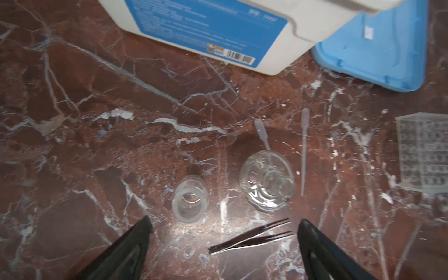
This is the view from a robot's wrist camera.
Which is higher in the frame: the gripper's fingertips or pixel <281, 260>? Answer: the gripper's fingertips
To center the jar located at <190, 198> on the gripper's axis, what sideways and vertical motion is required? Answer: 3.4 cm left and 4.4 cm down
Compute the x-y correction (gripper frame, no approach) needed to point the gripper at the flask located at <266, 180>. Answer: 5.7 cm right and 4.5 cm down
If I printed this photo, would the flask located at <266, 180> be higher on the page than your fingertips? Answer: yes
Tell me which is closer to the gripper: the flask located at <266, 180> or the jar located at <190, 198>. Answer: the jar
